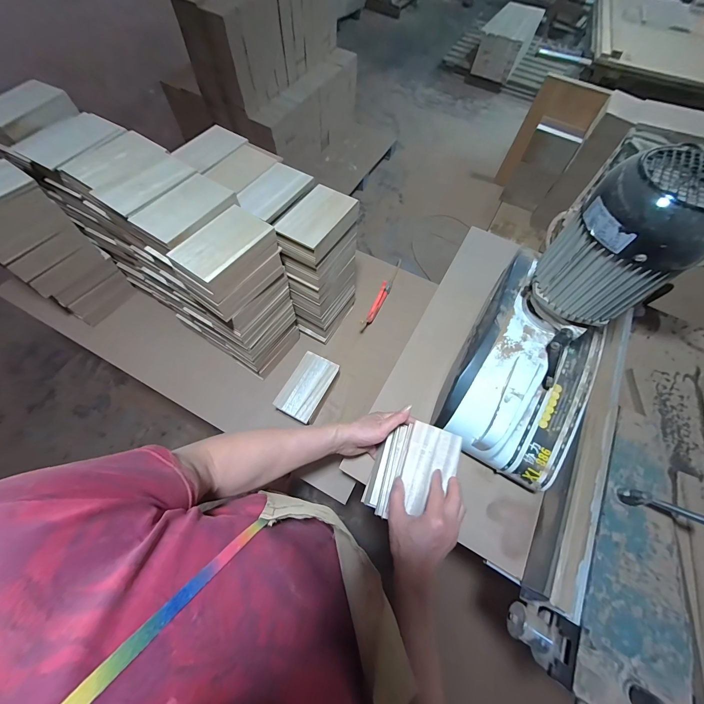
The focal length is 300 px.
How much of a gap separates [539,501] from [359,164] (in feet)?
7.75

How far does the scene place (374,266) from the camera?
1014mm

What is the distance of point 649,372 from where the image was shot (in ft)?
2.58

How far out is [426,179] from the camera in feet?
8.03

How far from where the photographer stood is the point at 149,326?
3.332 ft

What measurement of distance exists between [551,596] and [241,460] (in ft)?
1.78

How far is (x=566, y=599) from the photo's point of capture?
0.49 metres

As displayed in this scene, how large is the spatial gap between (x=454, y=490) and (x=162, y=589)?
0.44 m

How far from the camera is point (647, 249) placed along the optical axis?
371 mm

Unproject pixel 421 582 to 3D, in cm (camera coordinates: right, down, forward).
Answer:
(9.8, 32.4, 42.2)

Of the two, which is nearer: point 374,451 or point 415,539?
point 415,539

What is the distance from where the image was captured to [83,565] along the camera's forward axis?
0.17m

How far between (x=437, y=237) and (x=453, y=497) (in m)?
1.97

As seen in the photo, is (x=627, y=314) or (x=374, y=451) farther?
(x=627, y=314)

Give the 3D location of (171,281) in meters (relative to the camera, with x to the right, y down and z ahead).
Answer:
(-0.374, -0.147, 0.625)

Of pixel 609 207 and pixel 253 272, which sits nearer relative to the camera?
pixel 609 207

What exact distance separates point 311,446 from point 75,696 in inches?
15.06

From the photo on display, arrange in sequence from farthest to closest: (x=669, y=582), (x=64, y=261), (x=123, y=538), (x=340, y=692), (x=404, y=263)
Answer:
1. (x=404, y=263)
2. (x=64, y=261)
3. (x=669, y=582)
4. (x=340, y=692)
5. (x=123, y=538)

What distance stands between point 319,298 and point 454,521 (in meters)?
0.51

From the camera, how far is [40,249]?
68.8 centimetres

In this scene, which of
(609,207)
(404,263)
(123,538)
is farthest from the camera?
(404,263)

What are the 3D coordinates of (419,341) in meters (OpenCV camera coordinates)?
(0.172, -0.027, 0.764)

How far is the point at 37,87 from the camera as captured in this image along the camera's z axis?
26.45 inches
